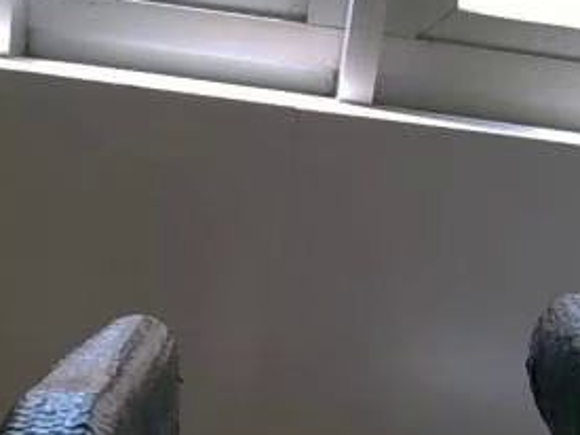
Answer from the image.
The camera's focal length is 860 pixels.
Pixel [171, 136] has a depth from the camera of 0.40 meters.
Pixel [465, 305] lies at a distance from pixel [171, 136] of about 0.17 meters.
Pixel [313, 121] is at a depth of 0.40 meters.
